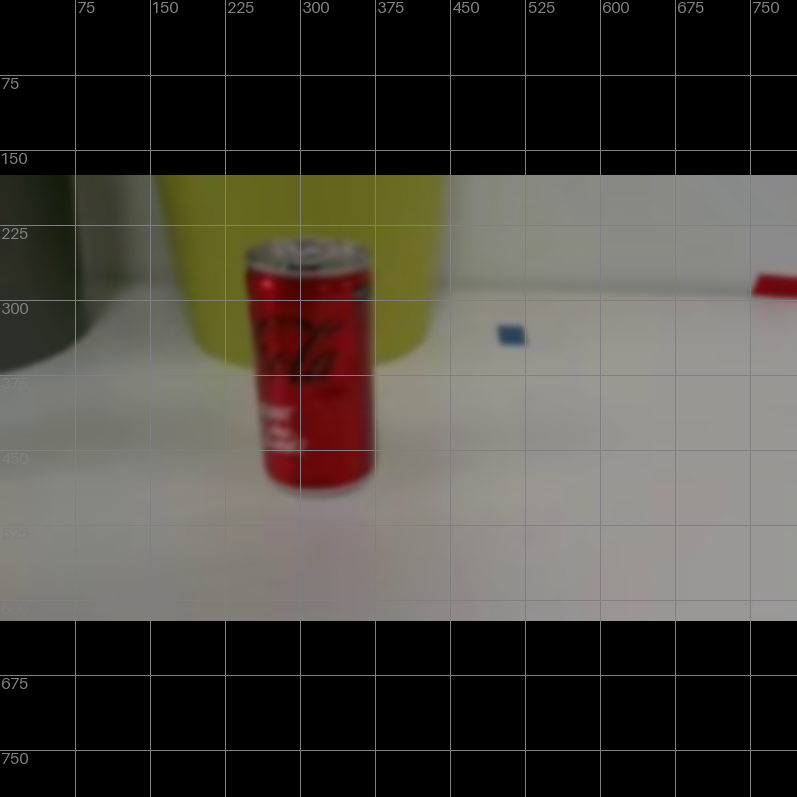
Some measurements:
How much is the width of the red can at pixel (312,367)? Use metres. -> 0.05m
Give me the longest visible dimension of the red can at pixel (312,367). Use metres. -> 0.11m
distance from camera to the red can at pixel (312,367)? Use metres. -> 0.33m
